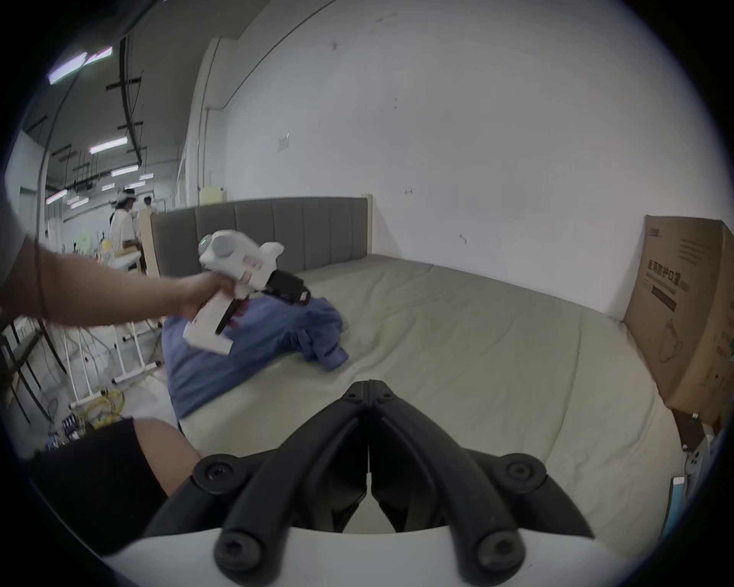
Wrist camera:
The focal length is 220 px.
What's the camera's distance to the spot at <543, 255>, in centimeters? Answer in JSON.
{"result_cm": 76.4}
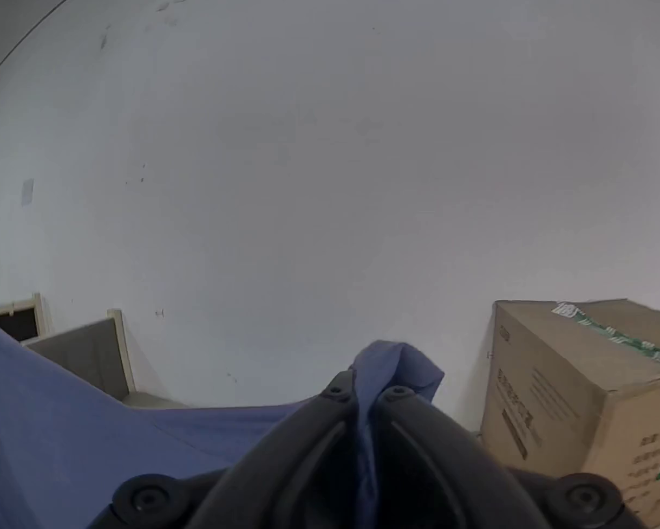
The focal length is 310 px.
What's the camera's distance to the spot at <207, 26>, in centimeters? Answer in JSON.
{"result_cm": 101.7}
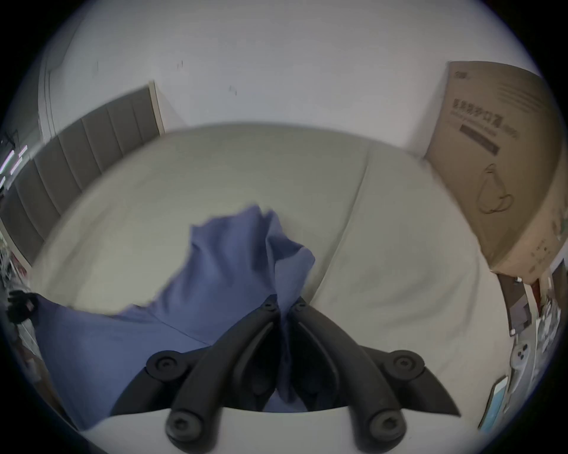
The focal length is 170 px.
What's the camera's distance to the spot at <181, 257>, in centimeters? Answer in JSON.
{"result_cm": 18.7}
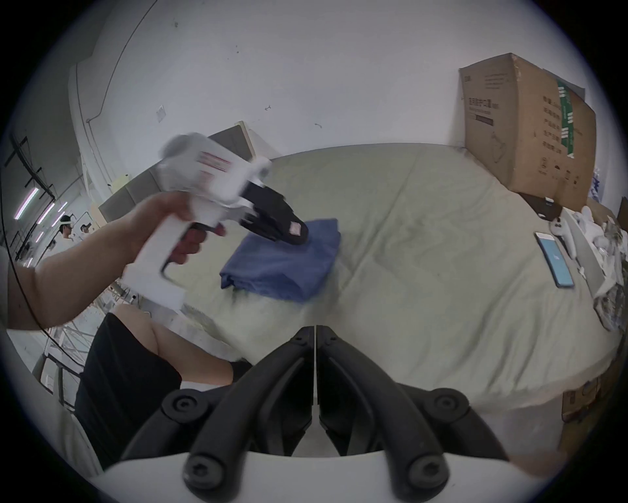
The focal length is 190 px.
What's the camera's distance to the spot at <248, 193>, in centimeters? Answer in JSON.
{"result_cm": 21.1}
